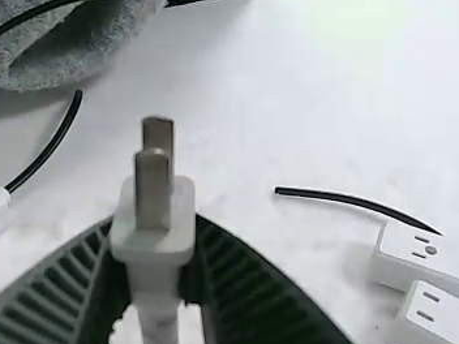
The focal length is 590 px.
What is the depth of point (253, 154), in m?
0.372
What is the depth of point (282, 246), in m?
0.307
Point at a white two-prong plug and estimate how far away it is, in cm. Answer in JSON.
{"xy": [151, 214], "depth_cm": 11.5}
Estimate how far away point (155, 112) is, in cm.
40.7
